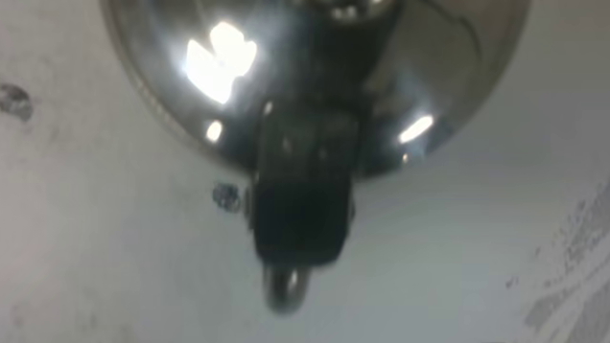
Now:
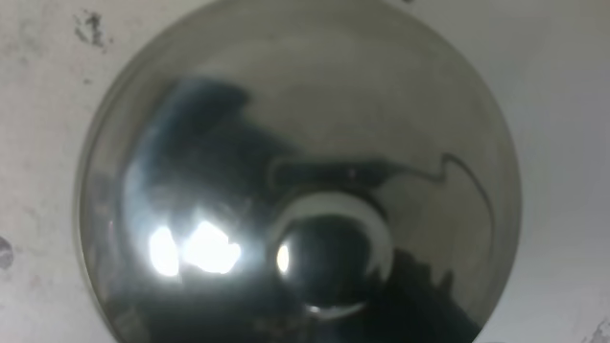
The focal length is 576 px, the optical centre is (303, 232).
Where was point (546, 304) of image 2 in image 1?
[562, 149]
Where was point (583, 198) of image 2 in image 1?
[600, 37]
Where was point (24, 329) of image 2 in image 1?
[48, 183]
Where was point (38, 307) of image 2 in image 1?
[60, 160]
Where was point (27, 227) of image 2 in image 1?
[43, 78]
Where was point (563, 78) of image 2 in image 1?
out of view
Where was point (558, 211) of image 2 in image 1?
[575, 51]
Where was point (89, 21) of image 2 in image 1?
out of view
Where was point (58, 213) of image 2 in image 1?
[73, 63]
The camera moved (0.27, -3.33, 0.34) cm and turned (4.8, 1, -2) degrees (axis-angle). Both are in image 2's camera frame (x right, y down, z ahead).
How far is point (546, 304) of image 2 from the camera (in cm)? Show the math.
Match in image 1: (562, 149)
Lens distortion: small
With the camera's turn undone = (562, 149) rotated by (-4.8, -1, 2) degrees = (550, 207)
Disparity in y = 207 - 304 = -97 px
Pixels from centre = 207 - 232 = -25 px
Depth = (focal length × move down - pixels from centre × move ahead) / disparity = (576 × (-3.33) - (-25) × 0.34) / (-97) = (-1918.08 - (-8.5)) / (-97) = -1909.58 / (-97) = 19.7 cm
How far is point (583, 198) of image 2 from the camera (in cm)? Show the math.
Match in image 1: (600, 37)
Lens distortion: small
With the camera's turn undone = (600, 37) rotated by (-4.8, -1, 2) degrees = (586, 101)
Disparity in y = 101 - 198 = -97 px
Pixels from centre = 101 - 232 = -131 px
Depth = (focal length × move down - pixels from centre × move ahead) / disparity = (576 × (-3.33) - (-131) × 0.34) / (-97) = (-1918.08 - (-44.54)) / (-97) = -1873.54 / (-97) = 19.3 cm
